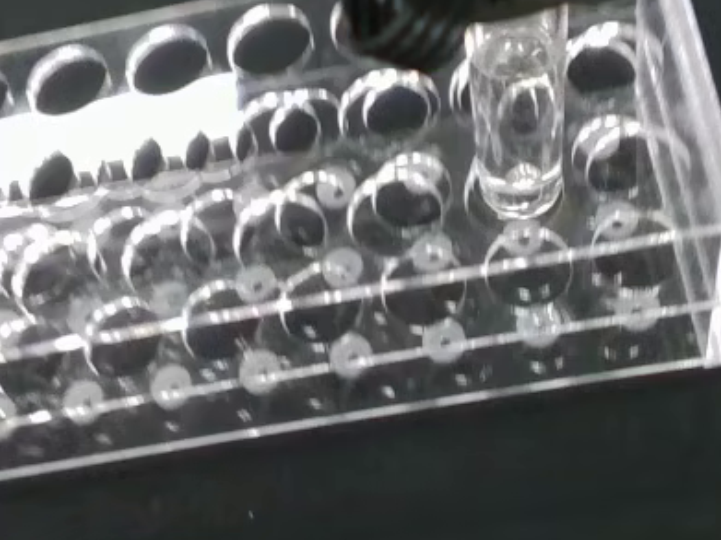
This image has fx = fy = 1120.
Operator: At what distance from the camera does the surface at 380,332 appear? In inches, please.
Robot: 11
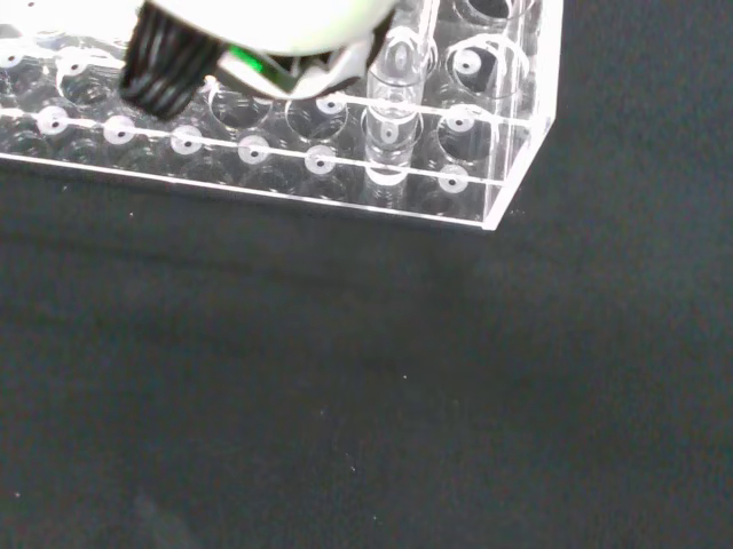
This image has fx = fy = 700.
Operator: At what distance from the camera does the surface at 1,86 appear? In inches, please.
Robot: 10
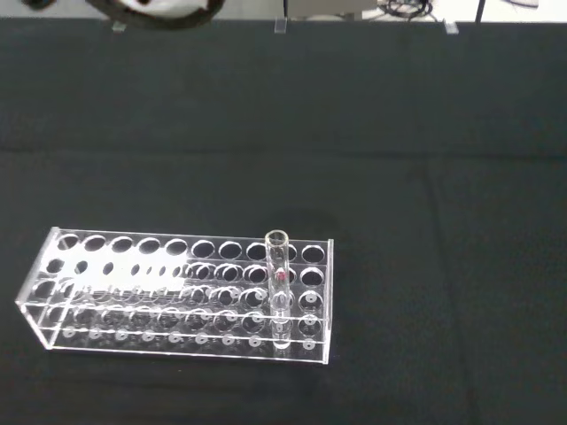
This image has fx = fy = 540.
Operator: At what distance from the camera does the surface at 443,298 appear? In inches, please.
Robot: 20
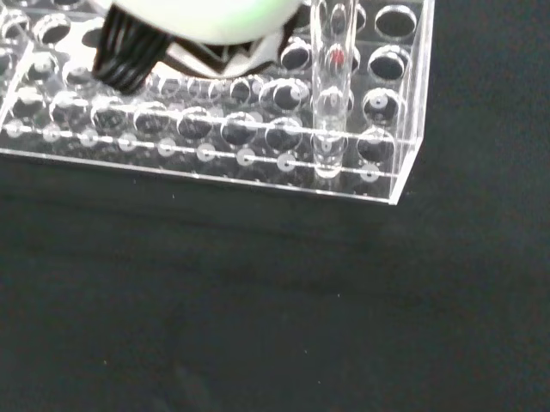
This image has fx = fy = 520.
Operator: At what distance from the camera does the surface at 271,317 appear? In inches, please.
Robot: 11
